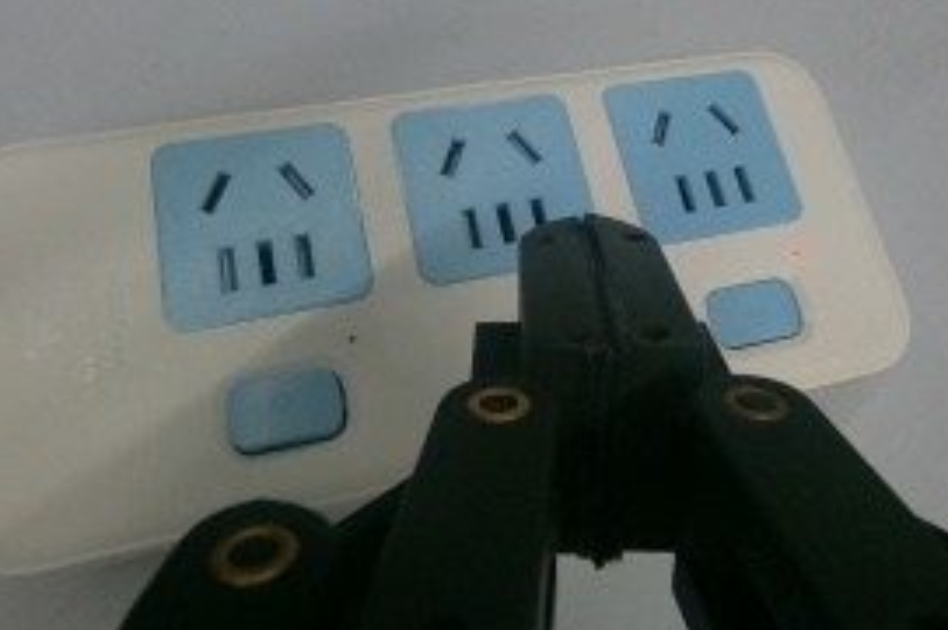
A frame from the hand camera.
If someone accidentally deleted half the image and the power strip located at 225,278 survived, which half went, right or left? right
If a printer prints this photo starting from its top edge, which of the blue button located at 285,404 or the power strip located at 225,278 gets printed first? the power strip
